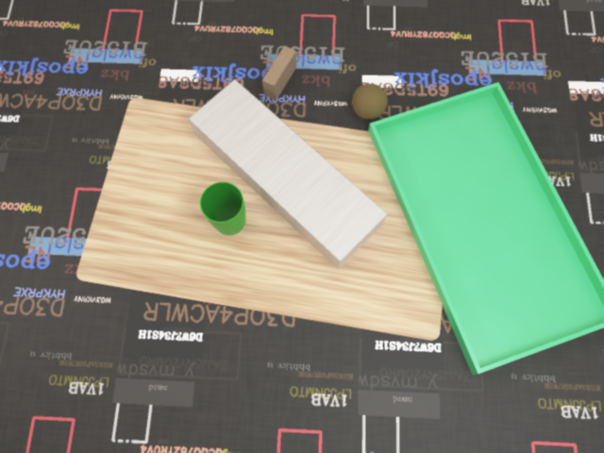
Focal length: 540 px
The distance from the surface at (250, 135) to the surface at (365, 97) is 144 mm.
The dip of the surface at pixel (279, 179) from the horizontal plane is 0 deg.
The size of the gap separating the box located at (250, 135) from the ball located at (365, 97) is 79 mm.
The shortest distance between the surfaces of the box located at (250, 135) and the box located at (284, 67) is 24 mm.
